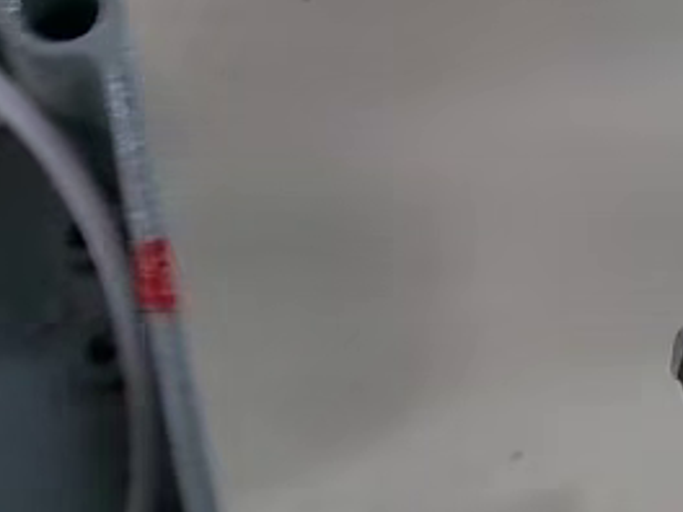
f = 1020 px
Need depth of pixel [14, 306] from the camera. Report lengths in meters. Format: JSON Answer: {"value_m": 0.112}
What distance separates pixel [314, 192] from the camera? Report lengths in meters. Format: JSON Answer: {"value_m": 0.129}
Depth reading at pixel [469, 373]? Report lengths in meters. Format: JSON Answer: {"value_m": 0.127}
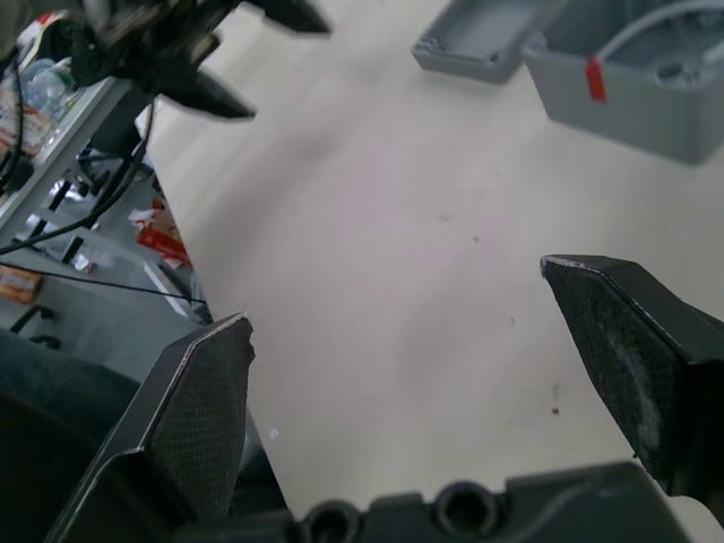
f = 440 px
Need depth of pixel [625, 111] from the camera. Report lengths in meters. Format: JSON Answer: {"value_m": 0.194}
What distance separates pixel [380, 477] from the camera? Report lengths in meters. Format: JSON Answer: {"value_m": 0.178}
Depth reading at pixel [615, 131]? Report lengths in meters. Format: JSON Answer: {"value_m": 0.206}
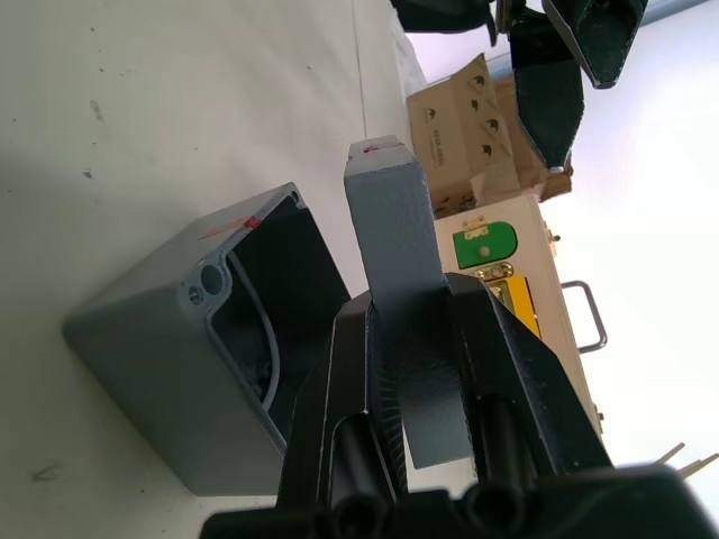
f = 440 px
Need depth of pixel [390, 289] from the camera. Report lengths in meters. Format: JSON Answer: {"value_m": 0.088}
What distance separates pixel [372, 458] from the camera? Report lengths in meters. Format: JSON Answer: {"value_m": 0.064}
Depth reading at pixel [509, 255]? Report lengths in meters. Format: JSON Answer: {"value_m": 0.467}
